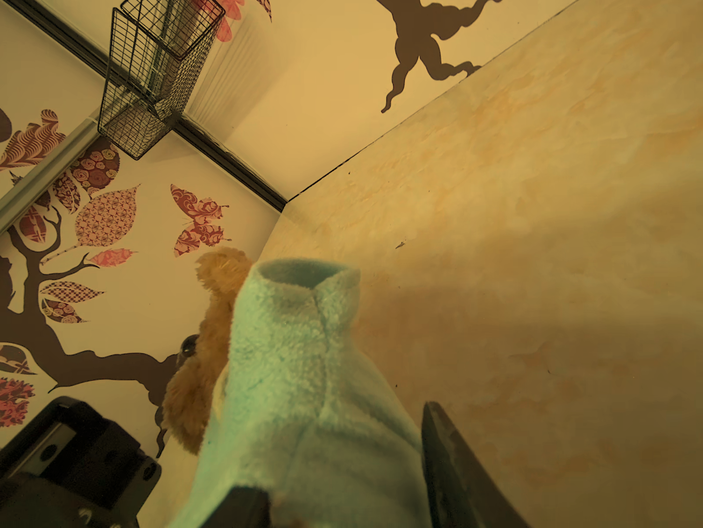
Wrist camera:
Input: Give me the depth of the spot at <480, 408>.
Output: 8 inches
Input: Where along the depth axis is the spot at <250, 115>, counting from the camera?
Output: 29 inches
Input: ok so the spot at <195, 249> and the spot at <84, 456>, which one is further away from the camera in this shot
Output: The spot at <195, 249>
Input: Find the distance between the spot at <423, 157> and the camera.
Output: 17 inches
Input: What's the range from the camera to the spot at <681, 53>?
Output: 9 inches
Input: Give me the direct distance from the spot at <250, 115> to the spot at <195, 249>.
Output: 14 inches
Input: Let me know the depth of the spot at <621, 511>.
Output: 5 inches
